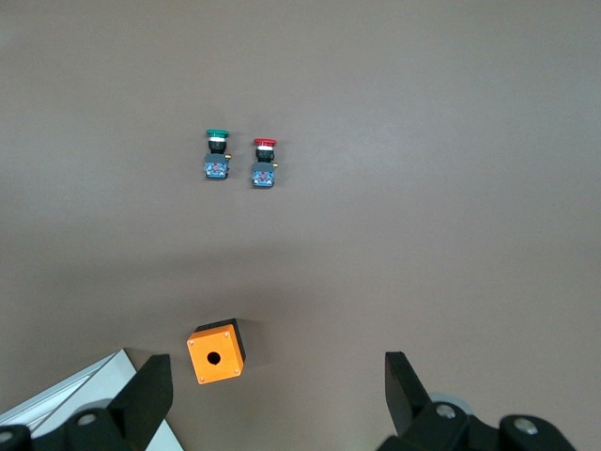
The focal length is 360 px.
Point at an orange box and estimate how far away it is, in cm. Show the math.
Pixel: (216, 348)
Endpoints: (210, 324), (223, 379)
Size in the image = √((223 - 210)² + (379 - 324)²) = 57 px
Actual size ≈ 9.4 cm
Depth = focal length · actual size / size in the image = 360 · 9.4 / 57 = 59.4 cm
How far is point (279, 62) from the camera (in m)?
0.603
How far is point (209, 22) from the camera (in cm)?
59.6
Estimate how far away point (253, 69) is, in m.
0.605
